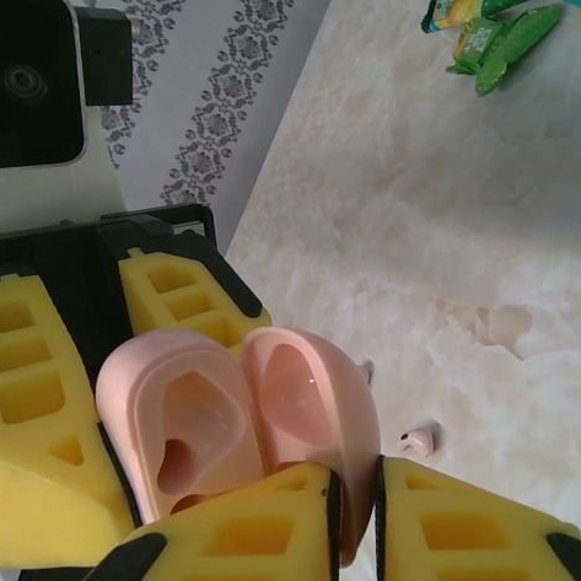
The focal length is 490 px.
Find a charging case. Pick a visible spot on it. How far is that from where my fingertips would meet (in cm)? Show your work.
Where the fingertips would meet: pixel (359, 482), depth ≈ 9.3 cm
Charging case: pixel (210, 418), depth ≈ 8.4 cm
Forward = object depth - fingertip depth = 8.4 - 9.3 = -0.9 cm
Right of the fingertips ≈ -2.6 cm
Down from the fingertips ≈ -1.5 cm
Straight-line distance = sqrt(forward^2 + right^2 + down^2) = sqrt((-0.9)^2 + (-2.6)^2 + (-1.5)^2) = 3.1 cm
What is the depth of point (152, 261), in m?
0.124
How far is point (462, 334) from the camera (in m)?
0.289
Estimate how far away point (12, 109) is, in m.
0.109
